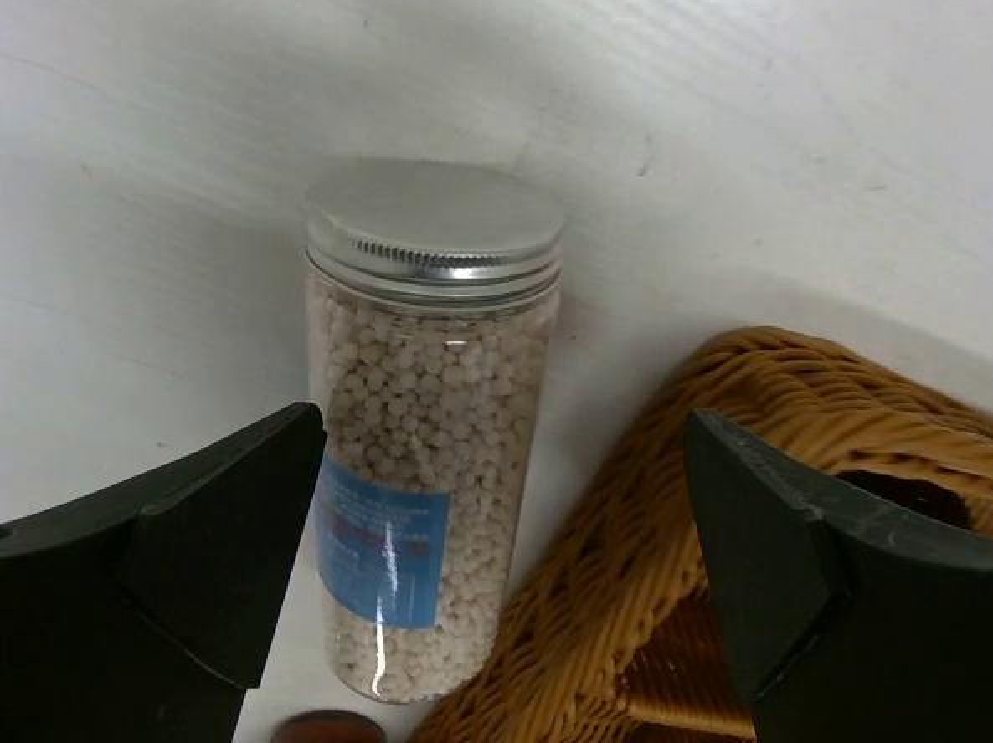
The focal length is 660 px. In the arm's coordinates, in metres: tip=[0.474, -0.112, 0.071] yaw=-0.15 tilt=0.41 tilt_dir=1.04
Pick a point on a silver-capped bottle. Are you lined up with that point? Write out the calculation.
Silver-capped bottle: at (427, 444)
Spot straight below the gripper: (499, 419)
Offset right in the picture ≈ -0.017 m
Offset up in the picture ≈ -0.004 m
Picture right, in the arm's axes = (cos(yaw), sin(yaw)) = (cos(-0.15), sin(-0.15)) = (0.989, -0.149)
Picture up, in the arm's axes = (-sin(yaw), cos(yaw)) = (0.149, 0.989)
Move = offset right · picture right + offset up · picture up = -0.017 · (0.989, -0.149) + (-0.004) · (0.149, 0.989) = (-0.017, -0.001) m
Target = tip + move = (0.474, -0.112) + (-0.017, -0.001) = (0.457, -0.113) m
Length of the move = √((-0.017)² + (-0.001)²) = 0.017 m
Lined up (within 0.02 m)? 0.017 < 0.02, so yes
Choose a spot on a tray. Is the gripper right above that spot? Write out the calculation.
Tray: at (650, 526)
Spot straight below the gripper: (499, 419)
Offset right in the picture ≈ 0.043 m
Offset up in the picture ≈ -0.048 m
Picture right, in the arm's axes = (cos(yaw), sin(yaw)) = (cos(-0.15), sin(-0.15)) = (0.989, -0.149)
Picture up, in the arm's axes = (-sin(yaw), cos(yaw)) = (0.149, 0.989)
Move = offset right · picture right + offset up · picture up = 0.043 · (0.989, -0.149) + (-0.048) · (0.149, 0.989) = (0.035, -0.054) m
Target = tip + move = (0.474, -0.112) + (0.035, -0.054) = (0.509, -0.166) m
Length of the move = √(0.035² + (-0.054)²) = 0.064 m
Lined up (within 0.02 m)? 0.064 ≥ 0.02, so no
